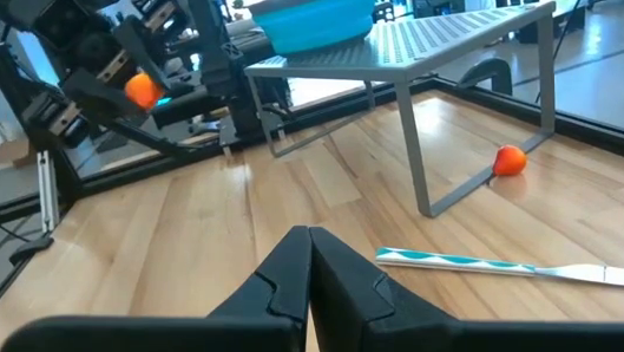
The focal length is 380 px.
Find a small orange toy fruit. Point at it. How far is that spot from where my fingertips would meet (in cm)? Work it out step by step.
Where the fingertips would meet: at (314, 240), depth ~ 10.9 cm
Small orange toy fruit: at (510, 164), depth ~ 40.2 cm
Forward = object depth - fingertip depth = 40.2 - 10.9 = 29.3 cm
Right of the fingertips ~ 23.7 cm
Down from the fingertips ~ -2.9 cm
Straight-line distance = sqrt(forward**2 + right**2 + down**2) = sqrt(29.3**2 + 23.7**2 + (-2.9)**2) = 37.8 cm
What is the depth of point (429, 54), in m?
0.341
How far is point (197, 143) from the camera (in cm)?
76.9
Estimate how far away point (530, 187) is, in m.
0.384
